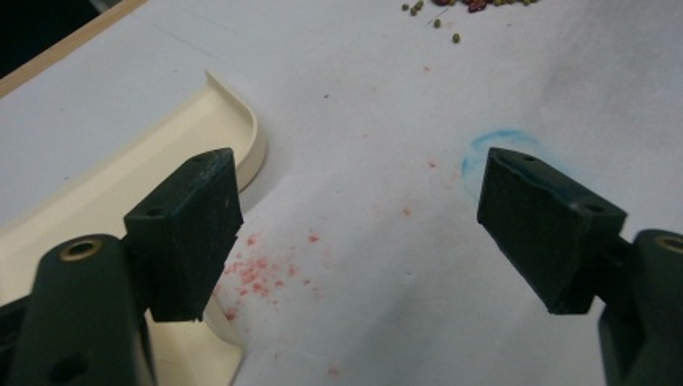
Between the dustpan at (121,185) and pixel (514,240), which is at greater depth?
The dustpan at (121,185) lies farther out.

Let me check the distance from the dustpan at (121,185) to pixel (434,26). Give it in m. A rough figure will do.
Roughly 0.23 meters in a straight line.

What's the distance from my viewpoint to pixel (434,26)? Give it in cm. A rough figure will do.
Maybe 23 centimeters.

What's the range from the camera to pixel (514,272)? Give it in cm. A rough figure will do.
Estimated at 14 centimeters.

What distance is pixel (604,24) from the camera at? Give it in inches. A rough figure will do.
I'd say 8 inches.

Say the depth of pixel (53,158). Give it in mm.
251 millimeters.

